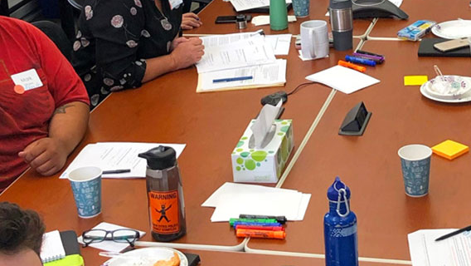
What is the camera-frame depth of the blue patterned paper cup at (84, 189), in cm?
211.9
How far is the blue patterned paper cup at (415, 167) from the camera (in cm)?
213.9
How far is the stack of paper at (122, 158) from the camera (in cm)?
246.1
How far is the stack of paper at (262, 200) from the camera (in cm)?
217.2
